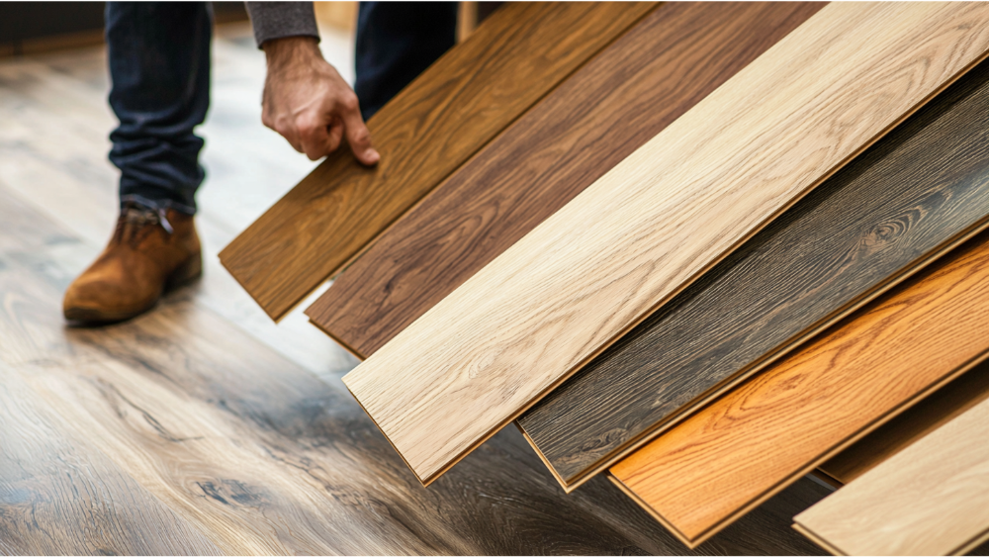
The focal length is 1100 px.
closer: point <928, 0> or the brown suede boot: point <928, 0>
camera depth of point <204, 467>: 145 cm
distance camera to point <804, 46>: 143 cm
